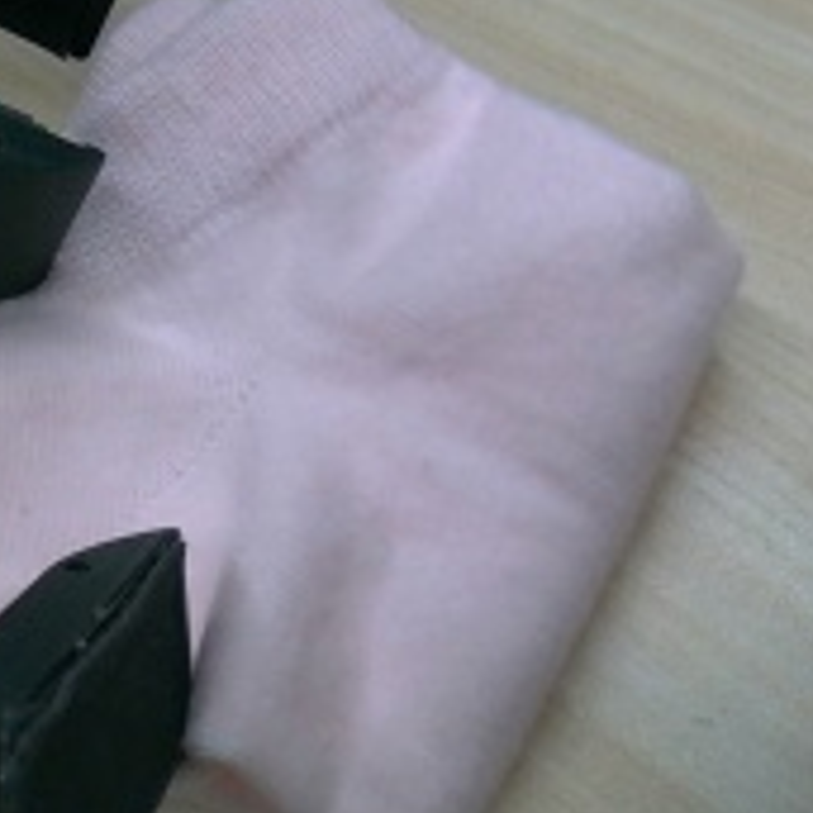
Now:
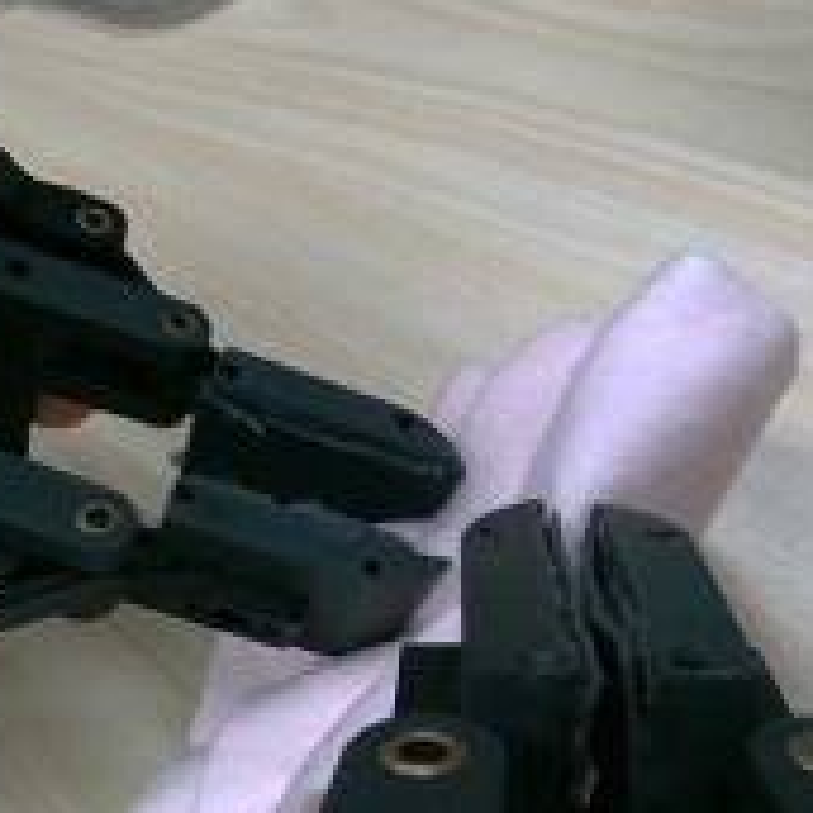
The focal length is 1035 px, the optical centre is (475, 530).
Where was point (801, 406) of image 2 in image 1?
[796, 208]
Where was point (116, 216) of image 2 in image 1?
moved
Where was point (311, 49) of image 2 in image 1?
out of view
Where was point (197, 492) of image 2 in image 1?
moved
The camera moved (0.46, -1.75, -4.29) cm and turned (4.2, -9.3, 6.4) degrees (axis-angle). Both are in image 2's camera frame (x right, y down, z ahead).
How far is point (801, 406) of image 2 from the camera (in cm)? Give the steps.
Match in image 1: (796, 208)
Lens distortion: small
With the camera's turn undone = (796, 208) rotated by (-4.2, 9.3, -6.4) degrees = (945, 228)
Shift in y = 228 - 406 = -178 px
Pixels from centre = 228 - 530 = -302 px
Depth = (focal length * move down - pixels from centre * move ahead) / shift = (1035 * (-1.75) - (-302) * (-4.29)) / (-178) = (-1811.25 - 1295.58) / (-178) = -3106.83 / (-178) = 17.5 cm
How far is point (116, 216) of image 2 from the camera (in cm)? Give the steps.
Match in image 1: it moved, so can't triangulate
Estimated depth ~ 16.3 cm
